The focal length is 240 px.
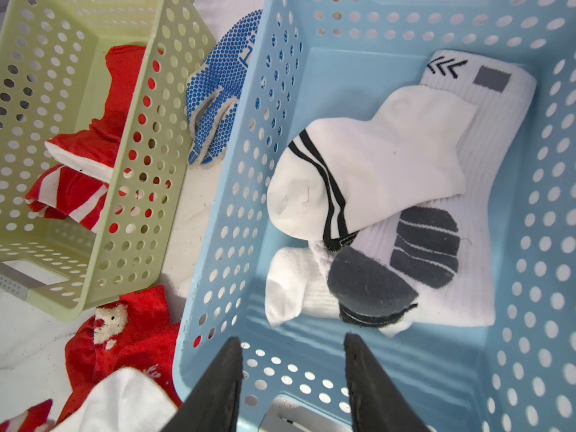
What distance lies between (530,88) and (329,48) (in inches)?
6.40

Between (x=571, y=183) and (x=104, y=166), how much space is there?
354 millimetres

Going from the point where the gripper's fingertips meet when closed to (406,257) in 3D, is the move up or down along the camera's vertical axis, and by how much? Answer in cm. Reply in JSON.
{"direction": "up", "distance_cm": 2.4}

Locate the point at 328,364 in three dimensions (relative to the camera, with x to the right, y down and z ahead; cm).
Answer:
(3.5, 11.8, 20.8)

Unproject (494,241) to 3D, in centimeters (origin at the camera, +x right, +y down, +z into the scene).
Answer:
(16.0, 1.8, 18.5)

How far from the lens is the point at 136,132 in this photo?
0.672ft

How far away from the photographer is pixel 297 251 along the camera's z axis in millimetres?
204

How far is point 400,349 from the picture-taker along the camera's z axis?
0.20 m

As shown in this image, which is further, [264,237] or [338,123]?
[264,237]

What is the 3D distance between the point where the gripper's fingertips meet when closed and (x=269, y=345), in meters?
0.14

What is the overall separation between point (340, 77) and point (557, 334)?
22.7 centimetres

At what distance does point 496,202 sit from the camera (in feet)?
0.61

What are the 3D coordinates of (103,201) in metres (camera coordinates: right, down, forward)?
(-0.203, -0.015, 0.271)

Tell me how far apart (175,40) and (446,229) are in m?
0.27

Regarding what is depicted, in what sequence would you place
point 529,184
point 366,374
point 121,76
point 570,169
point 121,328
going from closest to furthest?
point 366,374 < point 570,169 < point 529,184 < point 121,328 < point 121,76

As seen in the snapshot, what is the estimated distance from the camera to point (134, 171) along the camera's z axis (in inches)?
8.26

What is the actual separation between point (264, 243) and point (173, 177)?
0.12m

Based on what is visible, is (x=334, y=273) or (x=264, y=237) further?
(x=264, y=237)

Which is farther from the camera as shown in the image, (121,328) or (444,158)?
(121,328)

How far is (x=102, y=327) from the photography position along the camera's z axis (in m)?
0.26

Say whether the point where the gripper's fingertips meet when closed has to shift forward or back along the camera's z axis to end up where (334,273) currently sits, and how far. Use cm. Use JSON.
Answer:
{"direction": "forward", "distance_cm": 4.6}

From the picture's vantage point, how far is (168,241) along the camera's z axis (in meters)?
0.27

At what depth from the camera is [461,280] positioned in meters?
0.14

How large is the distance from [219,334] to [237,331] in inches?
1.13

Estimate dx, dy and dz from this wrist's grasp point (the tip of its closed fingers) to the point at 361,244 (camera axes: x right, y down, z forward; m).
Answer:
(0.046, -0.031, 0.061)

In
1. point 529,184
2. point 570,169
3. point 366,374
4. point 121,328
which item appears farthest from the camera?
point 121,328

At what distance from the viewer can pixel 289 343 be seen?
0.22 metres
